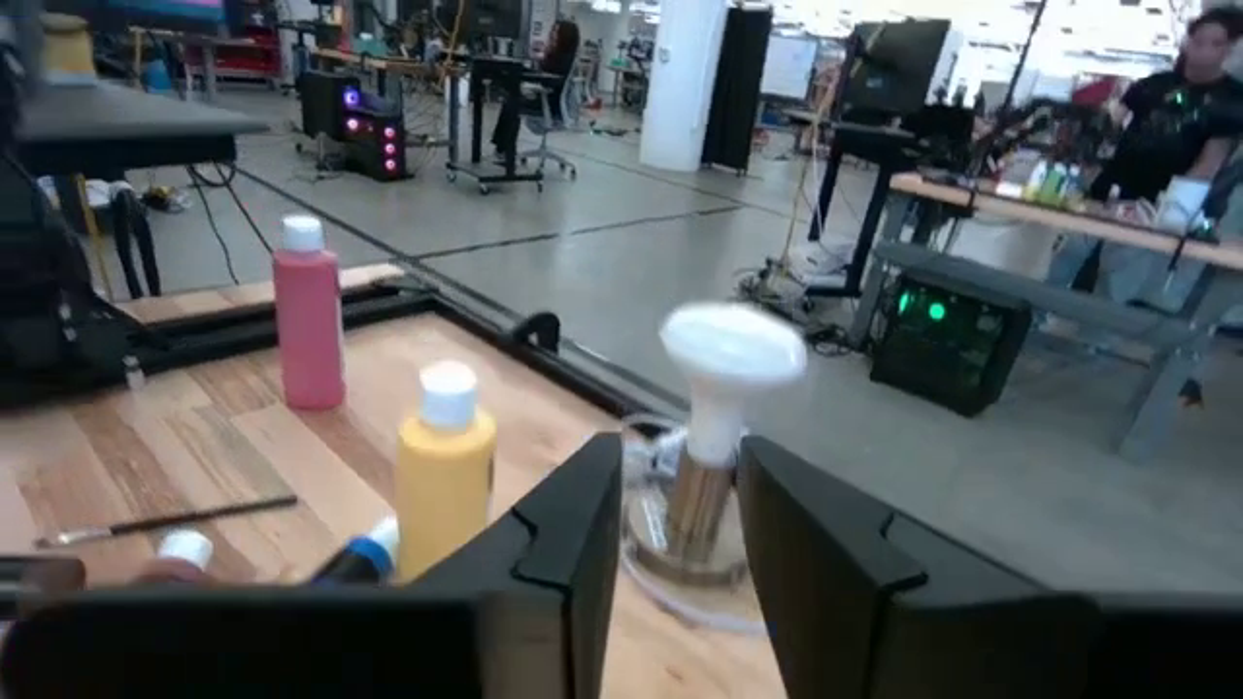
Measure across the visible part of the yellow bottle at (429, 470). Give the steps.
Actual span ≈ 4.8 cm
Edge pixels: (395, 470), (492, 470)
Span in the image = 492 − 395 = 97 px
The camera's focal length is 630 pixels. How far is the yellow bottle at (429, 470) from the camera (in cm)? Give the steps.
Distance = focal length × actual span / span in the image = 630 × 4.8 / 97 = 31.2 cm
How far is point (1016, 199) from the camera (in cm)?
251.5
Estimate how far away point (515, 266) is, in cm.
343.3
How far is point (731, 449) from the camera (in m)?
0.427
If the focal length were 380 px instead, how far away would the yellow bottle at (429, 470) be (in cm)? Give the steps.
Distance = focal length × actual span / span in the image = 380 × 4.8 / 97 = 18.8 cm
